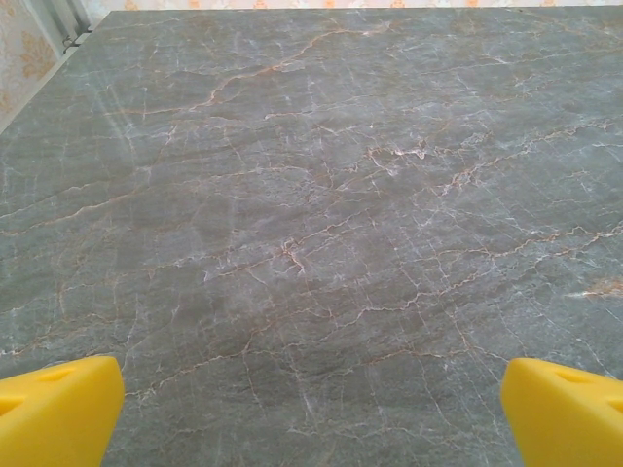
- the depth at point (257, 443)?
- 14.8 centimeters
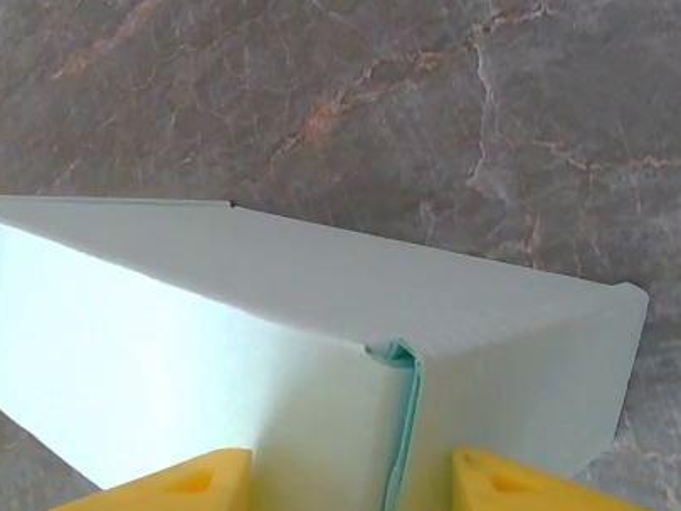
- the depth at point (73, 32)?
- 32.1 centimeters
